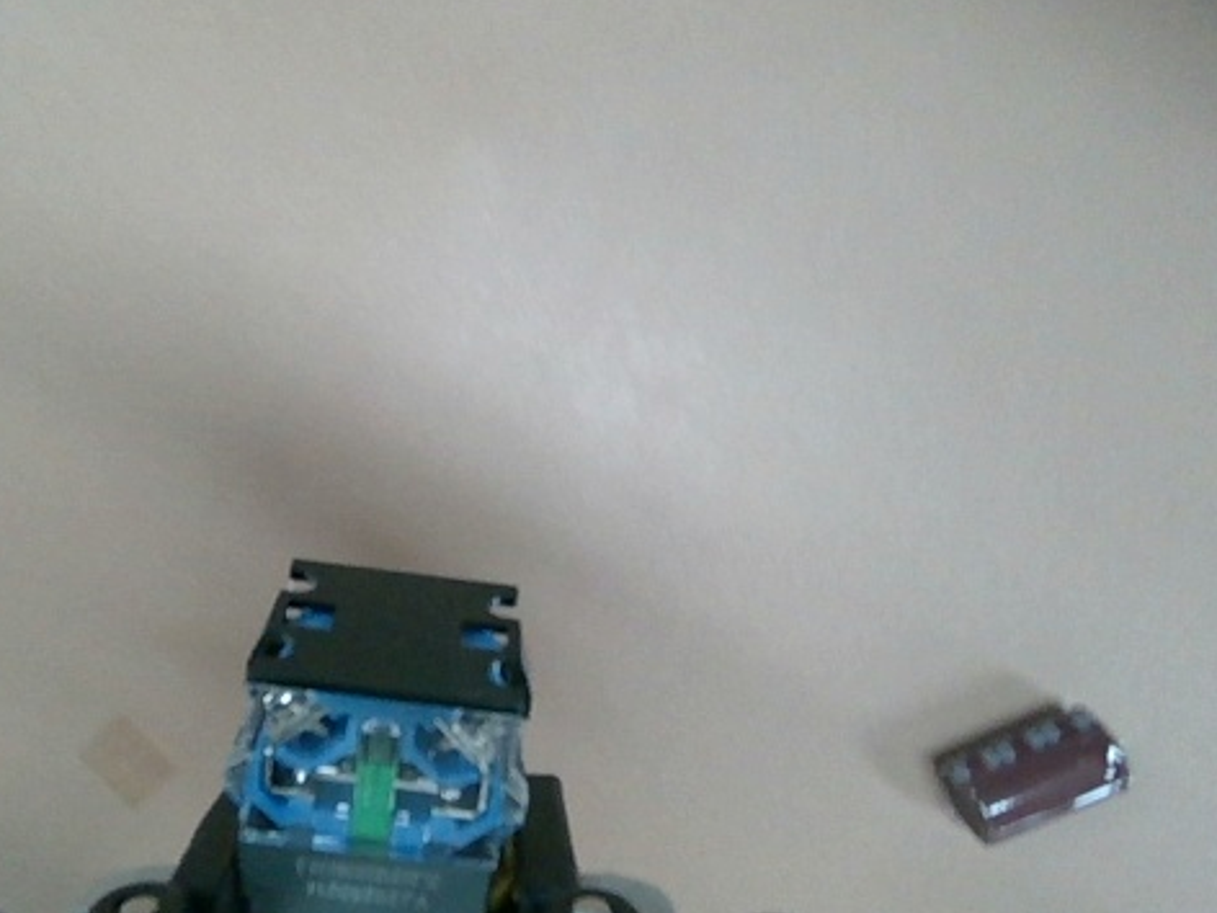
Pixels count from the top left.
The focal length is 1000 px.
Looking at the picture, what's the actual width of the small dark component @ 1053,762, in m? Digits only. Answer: 0.034
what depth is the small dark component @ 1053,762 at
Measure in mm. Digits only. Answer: 331
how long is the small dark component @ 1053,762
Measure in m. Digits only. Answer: 0.055
